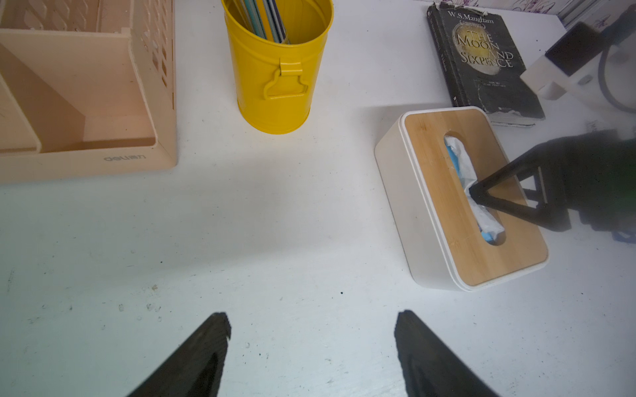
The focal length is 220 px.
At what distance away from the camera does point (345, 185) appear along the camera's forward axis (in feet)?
0.891

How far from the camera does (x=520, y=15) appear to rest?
1.562 ft

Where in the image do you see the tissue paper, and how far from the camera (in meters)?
[464,168], 0.235 meters

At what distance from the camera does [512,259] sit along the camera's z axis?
210mm

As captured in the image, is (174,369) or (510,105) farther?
(510,105)

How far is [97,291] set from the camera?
193mm

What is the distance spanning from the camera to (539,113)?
0.351 metres

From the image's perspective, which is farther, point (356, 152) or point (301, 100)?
point (356, 152)

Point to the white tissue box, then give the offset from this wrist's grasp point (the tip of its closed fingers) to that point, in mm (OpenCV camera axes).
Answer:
[405, 213], offset (103, -32, 154)

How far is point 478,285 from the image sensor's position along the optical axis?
196 millimetres

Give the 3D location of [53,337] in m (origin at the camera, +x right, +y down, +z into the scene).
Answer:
(-0.210, 0.107, 0.179)

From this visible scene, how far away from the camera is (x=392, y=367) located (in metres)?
0.220

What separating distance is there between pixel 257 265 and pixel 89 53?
0.684 ft

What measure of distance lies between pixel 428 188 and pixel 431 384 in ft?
0.581

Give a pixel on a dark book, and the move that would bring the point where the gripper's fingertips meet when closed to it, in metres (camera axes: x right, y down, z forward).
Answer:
(481,61), offset (0.280, -0.261, 0.275)

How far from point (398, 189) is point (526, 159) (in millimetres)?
108

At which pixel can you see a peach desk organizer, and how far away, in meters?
(86,103), 0.210 meters

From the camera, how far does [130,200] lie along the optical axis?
21.9 cm

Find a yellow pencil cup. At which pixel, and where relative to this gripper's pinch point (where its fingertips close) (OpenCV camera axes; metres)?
(275,79), offset (-0.033, -0.142, 0.094)

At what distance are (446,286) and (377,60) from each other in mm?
312

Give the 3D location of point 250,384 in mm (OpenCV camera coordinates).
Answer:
(-55, 154, 194)

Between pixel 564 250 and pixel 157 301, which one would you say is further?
pixel 564 250
